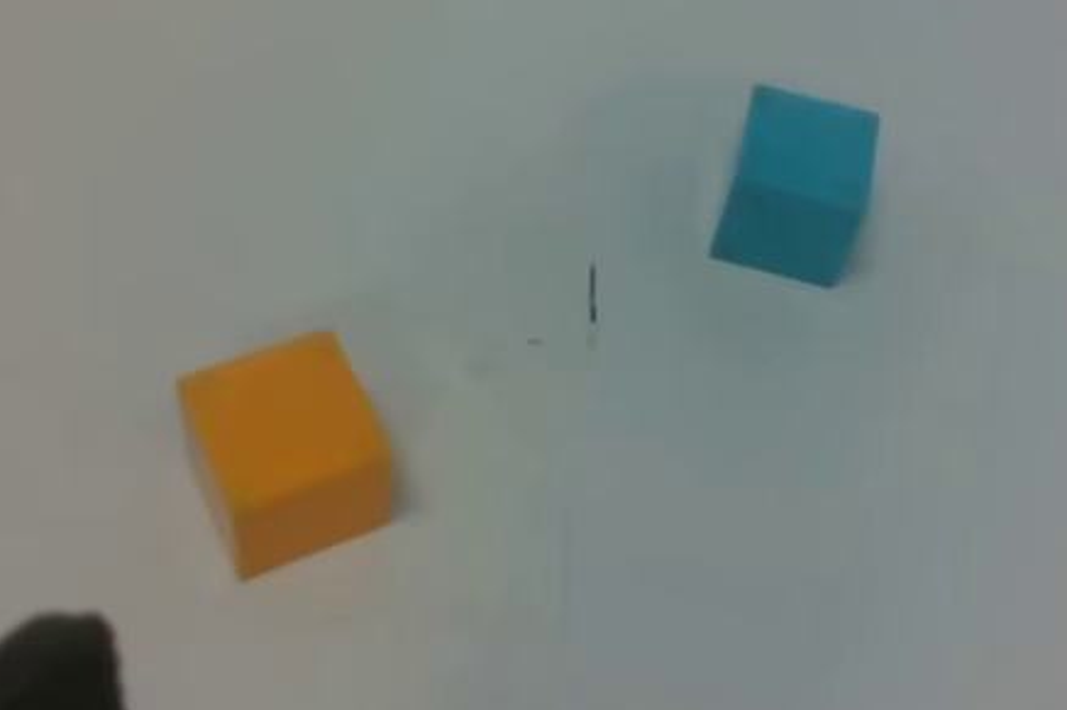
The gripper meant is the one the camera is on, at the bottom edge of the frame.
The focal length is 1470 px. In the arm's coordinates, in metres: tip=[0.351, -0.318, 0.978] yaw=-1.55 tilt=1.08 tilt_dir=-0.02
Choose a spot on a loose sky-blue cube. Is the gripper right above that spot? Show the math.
Loose sky-blue cube: pixel (799, 184)
Where the gripper would land: below the picture
Offset right in the picture: about 0.078 m
Offset up in the picture: about 0.249 m
Picture right, in the arm's axes = (cos(yaw), sin(yaw)) = (cos(-1.55), sin(-1.55)) = (0.021, -1.000)
Picture up, in the arm's axes = (-sin(yaw), cos(yaw)) = (1.000, 0.021)
Move = offset right * picture right + offset up * picture up = 0.078 * (0.021, -1.000) + 0.249 * (1.000, 0.021) = (0.251, -0.073) m
Target = tip + move = (0.351, -0.318) + (0.251, -0.073) = (0.602, -0.391) m
Distance to move = sqrt(0.251^2 + (-0.073)^2) = 0.261 m
Lined up (within 0.02 m)? 0.261 >= 0.02, so no
